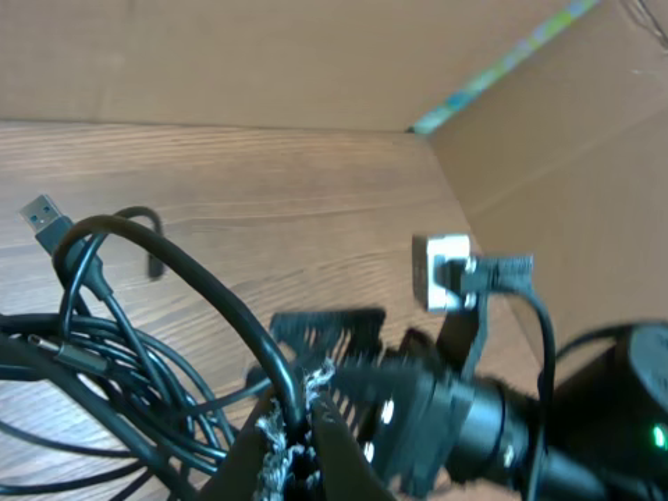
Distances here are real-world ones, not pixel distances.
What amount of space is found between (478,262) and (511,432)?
0.092m

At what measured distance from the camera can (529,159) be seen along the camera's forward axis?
3.014 ft

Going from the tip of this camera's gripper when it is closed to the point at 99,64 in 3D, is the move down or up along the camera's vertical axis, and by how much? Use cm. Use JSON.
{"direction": "up", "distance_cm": 24.6}

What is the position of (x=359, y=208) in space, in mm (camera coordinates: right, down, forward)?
(45, -77, 825)

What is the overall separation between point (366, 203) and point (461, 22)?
0.330 meters

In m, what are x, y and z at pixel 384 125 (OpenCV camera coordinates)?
(0.105, -0.262, 0.959)

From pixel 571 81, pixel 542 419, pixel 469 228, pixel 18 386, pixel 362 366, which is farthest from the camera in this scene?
pixel 469 228

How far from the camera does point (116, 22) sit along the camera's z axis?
45.8cm

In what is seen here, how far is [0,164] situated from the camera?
1.581 ft

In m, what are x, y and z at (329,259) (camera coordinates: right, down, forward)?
(-0.009, 0.014, 0.725)

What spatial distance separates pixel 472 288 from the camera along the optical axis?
242 millimetres

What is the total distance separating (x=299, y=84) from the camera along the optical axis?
0.695 meters

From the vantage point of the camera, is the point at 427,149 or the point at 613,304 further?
the point at 427,149

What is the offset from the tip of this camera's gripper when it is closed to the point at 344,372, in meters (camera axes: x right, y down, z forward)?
(0.012, 0.023, 0.116)

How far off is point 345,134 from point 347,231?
229 mm

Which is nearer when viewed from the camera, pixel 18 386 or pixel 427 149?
pixel 18 386

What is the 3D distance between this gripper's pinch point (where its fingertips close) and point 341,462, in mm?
33

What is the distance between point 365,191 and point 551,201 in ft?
1.204

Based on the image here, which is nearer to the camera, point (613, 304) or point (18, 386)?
point (18, 386)

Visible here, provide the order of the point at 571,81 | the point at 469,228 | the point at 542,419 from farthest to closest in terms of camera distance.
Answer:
1. the point at 469,228
2. the point at 571,81
3. the point at 542,419

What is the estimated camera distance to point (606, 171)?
828 millimetres

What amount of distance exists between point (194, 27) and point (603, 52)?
2.260 ft

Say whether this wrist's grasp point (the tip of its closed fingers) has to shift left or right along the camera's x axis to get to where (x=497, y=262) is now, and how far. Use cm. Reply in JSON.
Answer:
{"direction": "right", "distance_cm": 9.4}

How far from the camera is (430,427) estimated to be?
206mm

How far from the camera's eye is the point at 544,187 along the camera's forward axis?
90.7cm

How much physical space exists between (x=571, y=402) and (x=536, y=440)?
27mm

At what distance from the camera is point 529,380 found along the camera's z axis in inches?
36.11
